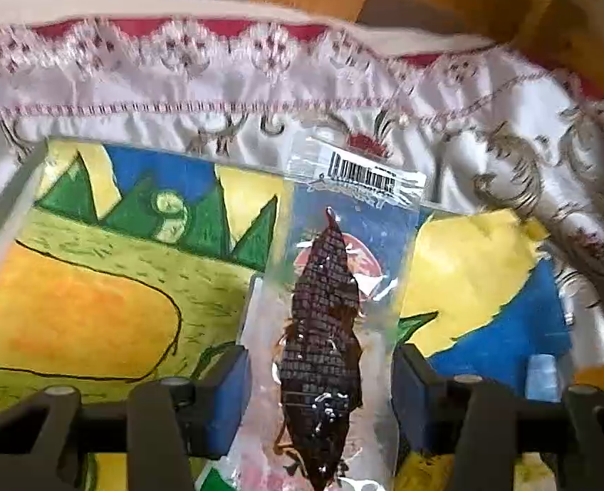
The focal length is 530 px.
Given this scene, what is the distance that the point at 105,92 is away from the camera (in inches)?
15.21

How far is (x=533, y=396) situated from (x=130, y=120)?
0.352 m

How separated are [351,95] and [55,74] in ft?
0.811

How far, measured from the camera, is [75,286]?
295 mm

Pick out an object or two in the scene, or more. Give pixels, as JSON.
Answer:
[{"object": "clear packet", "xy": [325, 349]}]

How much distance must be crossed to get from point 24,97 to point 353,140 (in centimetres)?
26.9

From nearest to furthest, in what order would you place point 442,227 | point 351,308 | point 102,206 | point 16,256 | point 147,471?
point 147,471 < point 351,308 < point 16,256 < point 102,206 < point 442,227

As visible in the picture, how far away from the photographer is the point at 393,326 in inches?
13.15

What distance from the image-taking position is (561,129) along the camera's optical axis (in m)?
0.419

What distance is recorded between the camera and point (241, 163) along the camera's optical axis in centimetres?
39.7

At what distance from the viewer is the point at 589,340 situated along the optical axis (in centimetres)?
34.2

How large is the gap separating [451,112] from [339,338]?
390 mm

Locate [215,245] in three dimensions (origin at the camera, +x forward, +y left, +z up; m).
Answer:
(0.342, 0.056, 0.000)

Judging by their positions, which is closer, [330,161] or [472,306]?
[472,306]

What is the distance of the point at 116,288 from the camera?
0.990 ft

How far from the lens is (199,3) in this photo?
41.8 cm

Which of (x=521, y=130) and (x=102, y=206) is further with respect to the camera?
(x=521, y=130)

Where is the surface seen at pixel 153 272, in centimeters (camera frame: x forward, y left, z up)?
(31.6, 9.1, -1.7)
